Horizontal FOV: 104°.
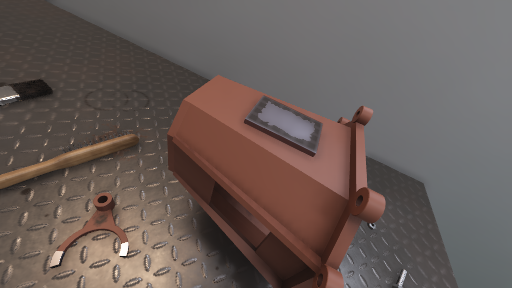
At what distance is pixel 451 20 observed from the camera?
1.412 feet

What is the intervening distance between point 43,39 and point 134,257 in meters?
0.741

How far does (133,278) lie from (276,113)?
1.049 feet

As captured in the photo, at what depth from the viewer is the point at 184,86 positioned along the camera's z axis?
2.162 feet

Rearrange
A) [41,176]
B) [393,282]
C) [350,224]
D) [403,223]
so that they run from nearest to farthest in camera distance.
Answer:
[350,224] < [41,176] < [393,282] < [403,223]

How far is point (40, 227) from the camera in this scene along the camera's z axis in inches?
12.22

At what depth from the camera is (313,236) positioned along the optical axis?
0.205 m

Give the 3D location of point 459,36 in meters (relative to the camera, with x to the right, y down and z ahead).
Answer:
(0.443, -0.234, 0.441)

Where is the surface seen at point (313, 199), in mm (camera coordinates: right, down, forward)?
(59, 57, 208)

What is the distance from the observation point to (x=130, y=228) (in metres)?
0.343

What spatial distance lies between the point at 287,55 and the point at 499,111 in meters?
0.542

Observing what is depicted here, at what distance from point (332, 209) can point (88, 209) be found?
15.42 inches

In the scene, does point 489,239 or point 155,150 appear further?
point 489,239

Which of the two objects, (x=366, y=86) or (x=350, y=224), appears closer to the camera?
(x=350, y=224)

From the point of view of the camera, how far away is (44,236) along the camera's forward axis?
0.305m

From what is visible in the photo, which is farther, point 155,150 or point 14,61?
point 14,61

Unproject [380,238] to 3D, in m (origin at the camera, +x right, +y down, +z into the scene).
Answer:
(0.291, 0.221, 0.473)

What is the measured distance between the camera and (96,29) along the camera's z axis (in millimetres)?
744

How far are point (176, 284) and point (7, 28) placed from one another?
889 mm

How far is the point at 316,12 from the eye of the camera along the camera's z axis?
0.506 m

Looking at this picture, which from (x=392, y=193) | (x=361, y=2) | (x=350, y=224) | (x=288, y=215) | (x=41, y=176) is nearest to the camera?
(x=350, y=224)

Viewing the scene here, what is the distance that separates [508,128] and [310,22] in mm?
564

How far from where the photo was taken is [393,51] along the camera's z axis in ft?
1.632
